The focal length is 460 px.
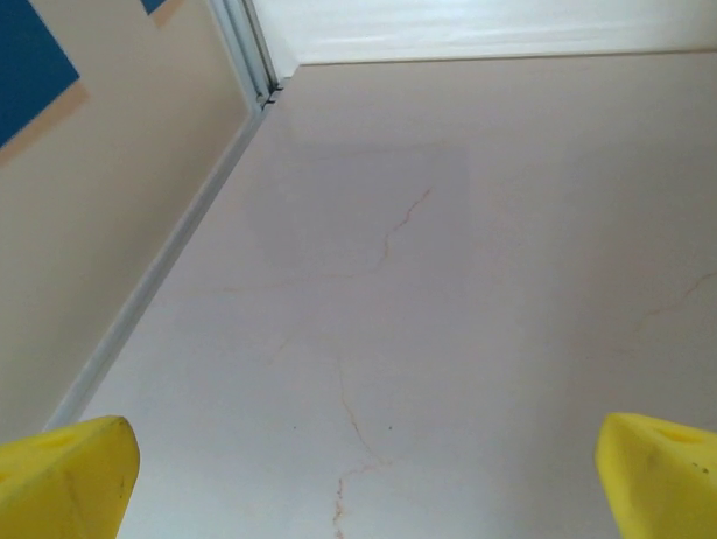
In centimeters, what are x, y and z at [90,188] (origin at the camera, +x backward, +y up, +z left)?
(-38.3, 6.8, 22.6)

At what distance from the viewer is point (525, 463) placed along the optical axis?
9.93 inches

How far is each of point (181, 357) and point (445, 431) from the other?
196 mm

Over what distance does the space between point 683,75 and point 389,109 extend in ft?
0.94

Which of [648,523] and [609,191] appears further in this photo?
[609,191]

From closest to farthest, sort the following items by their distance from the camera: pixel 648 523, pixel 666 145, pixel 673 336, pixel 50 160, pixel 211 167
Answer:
1. pixel 648 523
2. pixel 673 336
3. pixel 50 160
4. pixel 666 145
5. pixel 211 167

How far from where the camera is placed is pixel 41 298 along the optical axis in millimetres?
349

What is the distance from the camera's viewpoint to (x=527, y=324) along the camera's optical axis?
0.30m

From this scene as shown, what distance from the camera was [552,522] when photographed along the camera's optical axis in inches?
9.17

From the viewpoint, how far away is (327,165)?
1.472 ft

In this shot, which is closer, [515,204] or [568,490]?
[568,490]

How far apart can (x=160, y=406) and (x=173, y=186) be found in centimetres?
25.0

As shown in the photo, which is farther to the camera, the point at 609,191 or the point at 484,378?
the point at 609,191

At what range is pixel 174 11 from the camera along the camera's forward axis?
45.8 cm

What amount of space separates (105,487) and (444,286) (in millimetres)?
276

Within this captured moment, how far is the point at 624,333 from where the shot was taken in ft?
0.95

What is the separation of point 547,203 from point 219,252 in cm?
27.7

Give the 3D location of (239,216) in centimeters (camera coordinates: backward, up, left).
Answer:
(-42.3, 4.9, 11.0)

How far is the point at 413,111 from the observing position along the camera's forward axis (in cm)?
48.2

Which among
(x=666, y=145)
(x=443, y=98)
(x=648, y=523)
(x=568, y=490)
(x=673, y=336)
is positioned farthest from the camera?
(x=443, y=98)

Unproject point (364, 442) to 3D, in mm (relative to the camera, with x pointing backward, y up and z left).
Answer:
(-274, -104, -4)

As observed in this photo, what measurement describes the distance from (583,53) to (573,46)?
0.047 feet

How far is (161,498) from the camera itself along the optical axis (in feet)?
0.90
